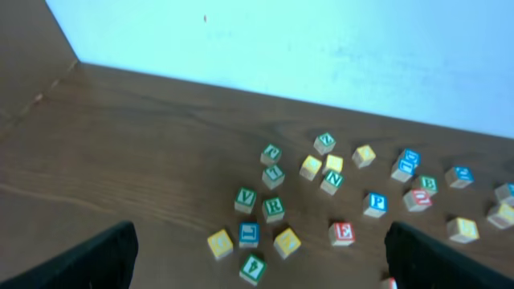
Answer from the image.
* **the red-edged block located at (341, 235) width estimate (cm):** 4.1
